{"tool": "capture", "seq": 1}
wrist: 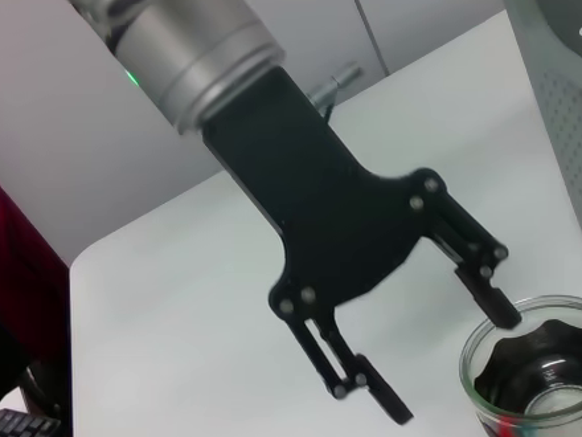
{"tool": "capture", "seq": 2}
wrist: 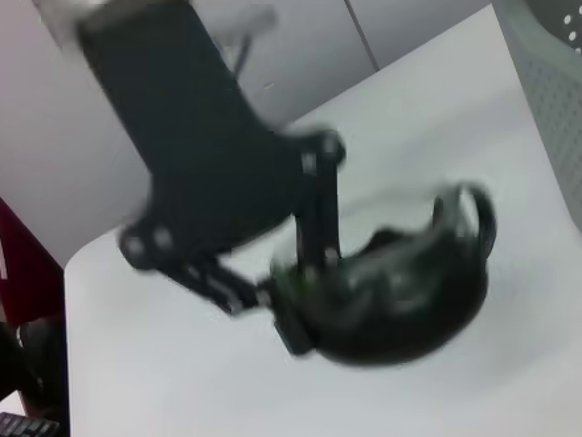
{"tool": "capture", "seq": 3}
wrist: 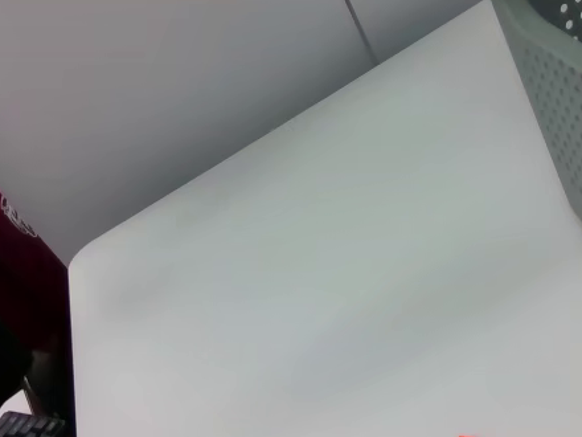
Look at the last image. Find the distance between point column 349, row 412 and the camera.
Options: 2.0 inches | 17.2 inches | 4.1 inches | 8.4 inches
17.2 inches
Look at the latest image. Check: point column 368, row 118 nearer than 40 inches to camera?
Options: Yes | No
Yes
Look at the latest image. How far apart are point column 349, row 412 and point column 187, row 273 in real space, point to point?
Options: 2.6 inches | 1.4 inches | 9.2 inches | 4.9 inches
9.2 inches
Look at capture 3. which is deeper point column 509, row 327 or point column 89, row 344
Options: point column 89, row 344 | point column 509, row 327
point column 89, row 344
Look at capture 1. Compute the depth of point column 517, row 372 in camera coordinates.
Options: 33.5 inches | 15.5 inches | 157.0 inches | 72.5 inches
15.5 inches
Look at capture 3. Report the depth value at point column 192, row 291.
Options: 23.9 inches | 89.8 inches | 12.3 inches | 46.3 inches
23.9 inches
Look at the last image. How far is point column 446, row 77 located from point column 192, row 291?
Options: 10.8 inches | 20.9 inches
10.8 inches
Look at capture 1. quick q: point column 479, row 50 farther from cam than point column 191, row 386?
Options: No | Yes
Yes
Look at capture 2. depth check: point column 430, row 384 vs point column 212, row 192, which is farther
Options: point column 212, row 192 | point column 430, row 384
point column 430, row 384
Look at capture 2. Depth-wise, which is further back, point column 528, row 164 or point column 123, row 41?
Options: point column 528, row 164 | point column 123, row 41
point column 528, row 164
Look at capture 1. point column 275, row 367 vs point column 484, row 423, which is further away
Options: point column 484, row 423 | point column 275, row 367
point column 275, row 367
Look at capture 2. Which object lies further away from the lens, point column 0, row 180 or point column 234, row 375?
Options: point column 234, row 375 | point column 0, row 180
point column 0, row 180
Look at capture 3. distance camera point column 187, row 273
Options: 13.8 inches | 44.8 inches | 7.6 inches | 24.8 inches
24.8 inches
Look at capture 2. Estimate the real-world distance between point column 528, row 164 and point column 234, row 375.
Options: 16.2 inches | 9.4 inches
9.4 inches
